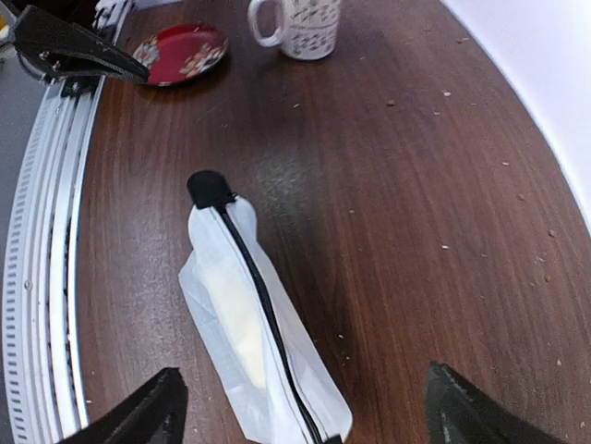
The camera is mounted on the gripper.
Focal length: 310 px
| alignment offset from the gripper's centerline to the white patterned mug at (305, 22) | 0.4cm right, 18.2cm up |
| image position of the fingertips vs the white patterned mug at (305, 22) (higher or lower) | lower |
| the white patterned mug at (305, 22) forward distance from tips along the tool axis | 37.0cm |
